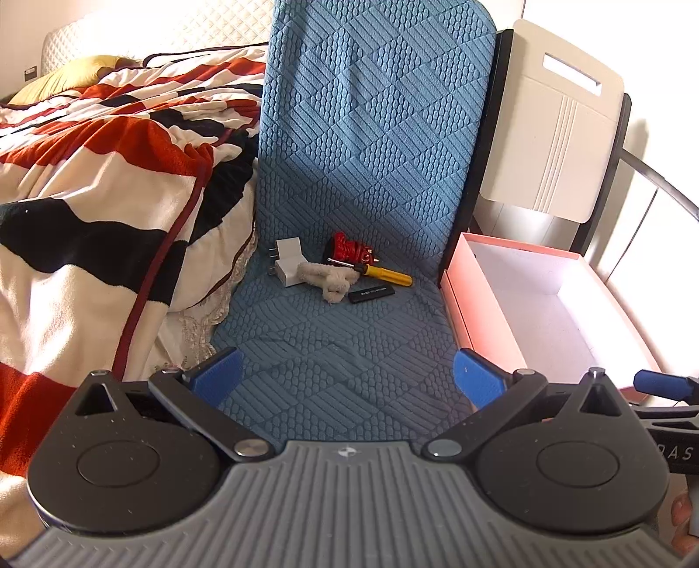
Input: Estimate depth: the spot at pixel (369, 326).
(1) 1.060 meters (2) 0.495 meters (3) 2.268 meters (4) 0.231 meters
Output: 2
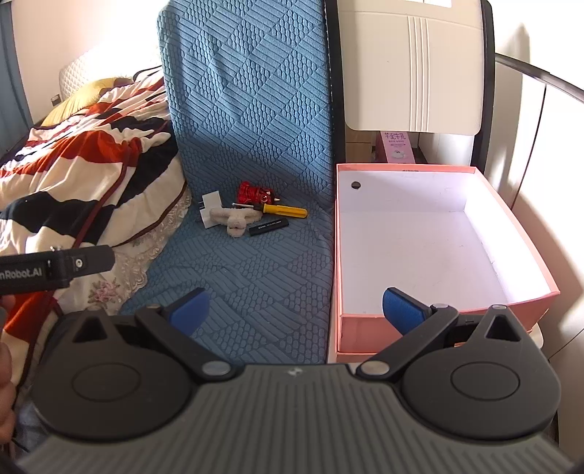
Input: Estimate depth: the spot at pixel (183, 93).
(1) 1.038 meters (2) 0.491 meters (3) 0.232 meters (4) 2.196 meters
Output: 2
